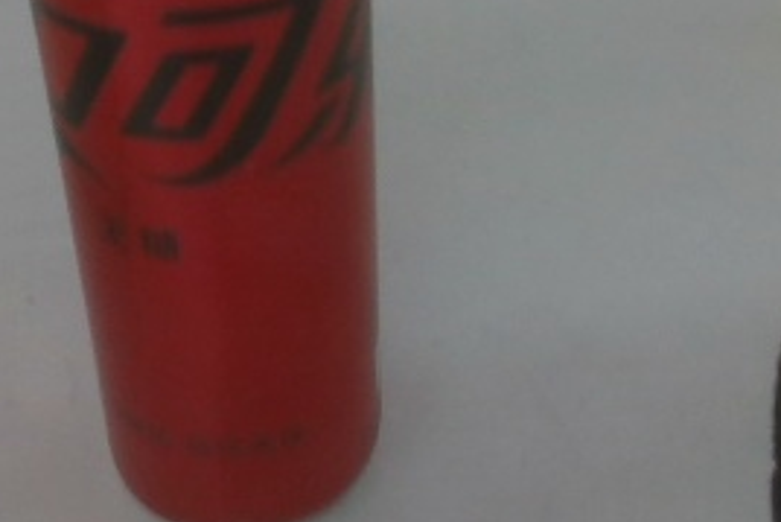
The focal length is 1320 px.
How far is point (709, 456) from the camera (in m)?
0.27
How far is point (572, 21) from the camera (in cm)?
41.7
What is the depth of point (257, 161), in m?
0.20
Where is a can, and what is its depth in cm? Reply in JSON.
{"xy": [199, 115], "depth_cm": 19.1}
